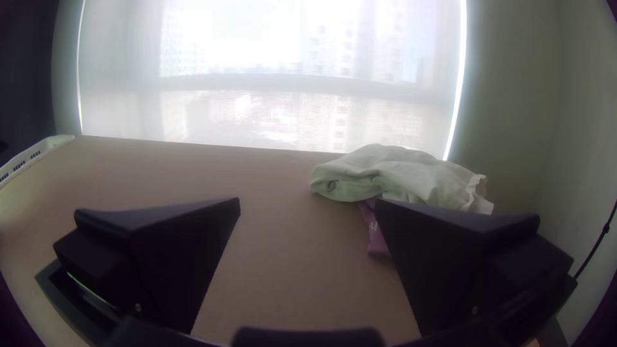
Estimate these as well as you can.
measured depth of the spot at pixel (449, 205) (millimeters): 203
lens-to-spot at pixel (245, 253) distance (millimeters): 234
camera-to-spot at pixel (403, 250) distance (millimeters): 75
